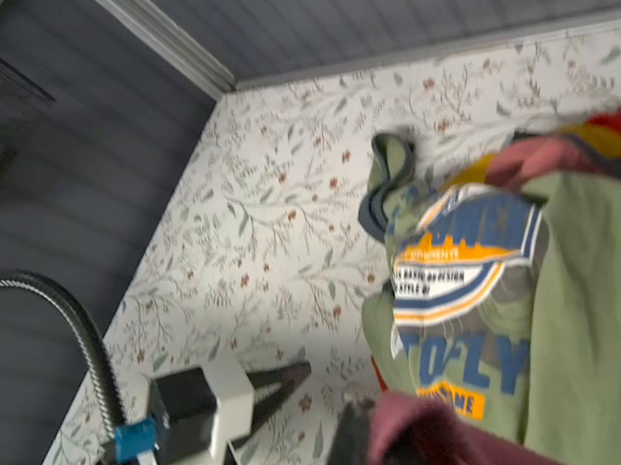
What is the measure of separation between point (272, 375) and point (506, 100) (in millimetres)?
364

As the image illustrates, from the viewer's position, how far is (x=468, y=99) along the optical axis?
1.664ft

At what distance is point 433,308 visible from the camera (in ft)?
0.93

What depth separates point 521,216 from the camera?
0.856ft

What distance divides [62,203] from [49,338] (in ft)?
0.66

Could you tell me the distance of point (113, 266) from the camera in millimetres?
852

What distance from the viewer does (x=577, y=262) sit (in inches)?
8.69

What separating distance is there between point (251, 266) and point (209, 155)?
0.29 m

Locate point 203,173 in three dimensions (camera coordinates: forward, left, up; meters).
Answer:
(0.833, 0.187, 0.105)

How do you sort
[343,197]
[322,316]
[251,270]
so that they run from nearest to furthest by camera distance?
[322,316]
[343,197]
[251,270]

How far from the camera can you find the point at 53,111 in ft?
2.48

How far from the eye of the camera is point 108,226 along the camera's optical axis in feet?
2.75

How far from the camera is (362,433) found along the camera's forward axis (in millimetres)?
86

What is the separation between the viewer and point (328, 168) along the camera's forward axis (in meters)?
0.62

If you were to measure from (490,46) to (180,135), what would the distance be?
2.045 feet

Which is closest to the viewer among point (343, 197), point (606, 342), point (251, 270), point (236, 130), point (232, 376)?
point (606, 342)

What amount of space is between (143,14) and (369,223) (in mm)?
610

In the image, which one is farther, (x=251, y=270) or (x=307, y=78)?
(x=307, y=78)

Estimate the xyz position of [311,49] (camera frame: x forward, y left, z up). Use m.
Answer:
(0.744, -0.003, 0.297)

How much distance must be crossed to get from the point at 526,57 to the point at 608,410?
0.40m

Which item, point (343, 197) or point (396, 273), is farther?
point (343, 197)

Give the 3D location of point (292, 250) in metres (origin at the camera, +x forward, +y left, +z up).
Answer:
(0.606, 0.021, -0.019)

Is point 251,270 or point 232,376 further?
point 251,270
